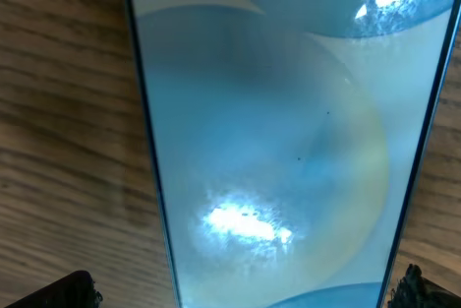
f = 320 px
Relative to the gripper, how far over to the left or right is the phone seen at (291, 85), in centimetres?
right by 1.1
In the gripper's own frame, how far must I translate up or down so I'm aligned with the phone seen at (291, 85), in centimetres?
up by 5.8
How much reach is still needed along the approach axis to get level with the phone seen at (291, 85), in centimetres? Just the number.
1.0
